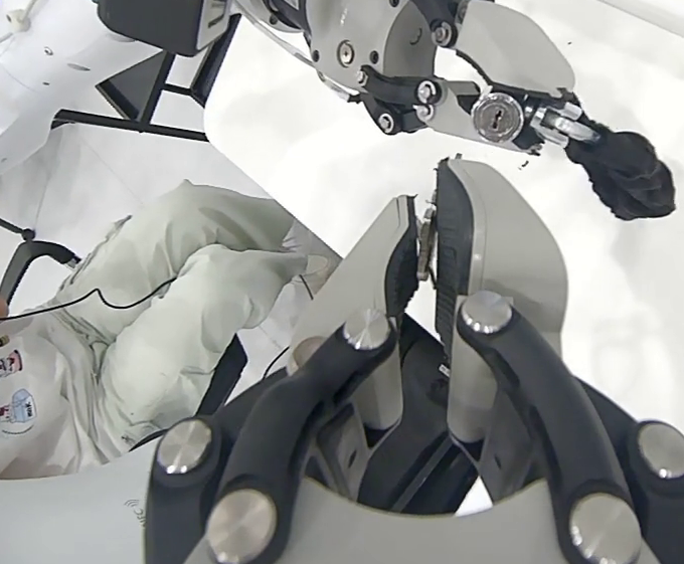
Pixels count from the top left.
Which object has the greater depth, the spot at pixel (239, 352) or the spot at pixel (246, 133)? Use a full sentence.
Between the spot at pixel (239, 352) and the spot at pixel (246, 133), the more distant from the lens is the spot at pixel (239, 352).

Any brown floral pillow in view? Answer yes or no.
No

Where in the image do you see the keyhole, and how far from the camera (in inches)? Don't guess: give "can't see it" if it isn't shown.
(496, 121), 6.5 in

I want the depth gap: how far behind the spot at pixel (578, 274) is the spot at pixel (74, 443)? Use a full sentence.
Subtracting the depth of the spot at pixel (578, 274) from that of the spot at pixel (74, 443) gives 20.6 in.

